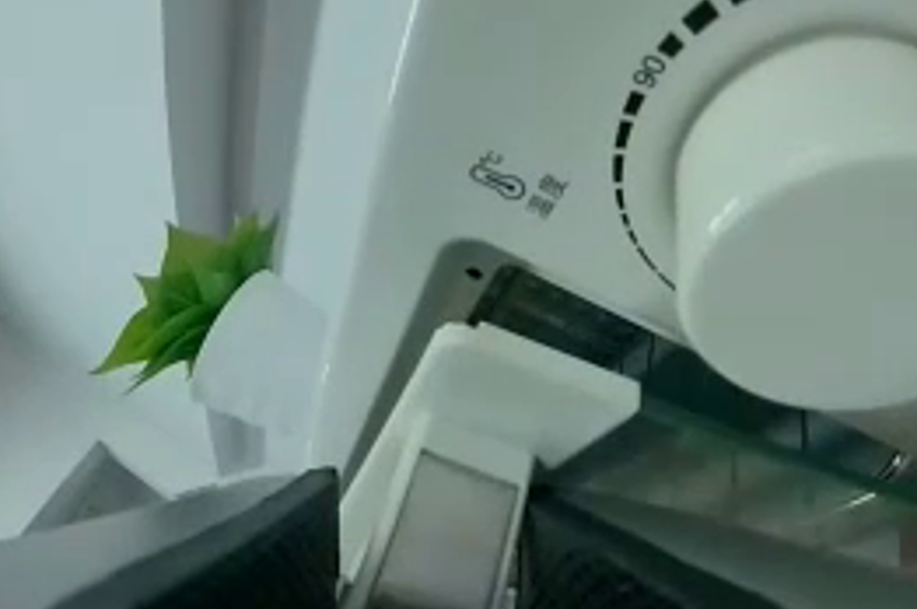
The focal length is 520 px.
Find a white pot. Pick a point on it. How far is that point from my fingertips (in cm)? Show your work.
Where the fingertips would meet: at (391, 482), depth: about 10.7 cm
White pot: at (257, 372), depth: about 31.0 cm
Ahead = object depth - fingertip depth = 31.0 - 10.7 = 20.3 cm
Right of the fingertips: about -9.5 cm
Down from the fingertips: about 3.2 cm
Total distance = sqrt(ahead^2 + right^2 + down^2) = sqrt(20.3^2 + (-9.5)^2 + 3.2^2) = 22.6 cm
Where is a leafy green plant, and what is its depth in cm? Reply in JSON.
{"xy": [201, 267], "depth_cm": 31.9}
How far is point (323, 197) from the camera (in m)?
0.97
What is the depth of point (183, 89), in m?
0.74
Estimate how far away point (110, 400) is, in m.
2.50
